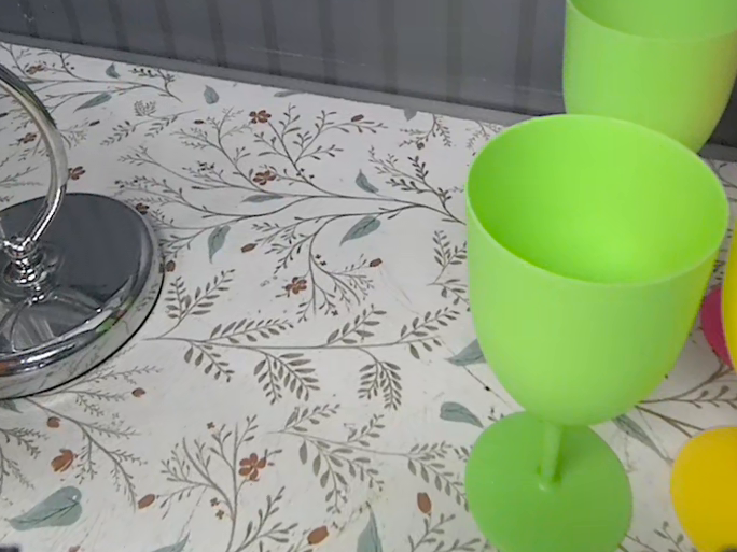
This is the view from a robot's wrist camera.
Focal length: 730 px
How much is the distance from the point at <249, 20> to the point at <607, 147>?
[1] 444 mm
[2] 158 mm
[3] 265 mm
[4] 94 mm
1
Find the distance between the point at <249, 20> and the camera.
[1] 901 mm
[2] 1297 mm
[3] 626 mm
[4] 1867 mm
3
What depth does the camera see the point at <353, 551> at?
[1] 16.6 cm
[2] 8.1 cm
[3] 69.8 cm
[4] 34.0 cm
4
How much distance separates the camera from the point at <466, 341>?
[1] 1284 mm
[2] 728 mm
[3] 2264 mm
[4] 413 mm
4
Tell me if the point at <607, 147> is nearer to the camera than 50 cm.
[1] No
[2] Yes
2
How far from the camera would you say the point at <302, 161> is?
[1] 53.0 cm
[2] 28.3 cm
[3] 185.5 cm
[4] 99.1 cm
1
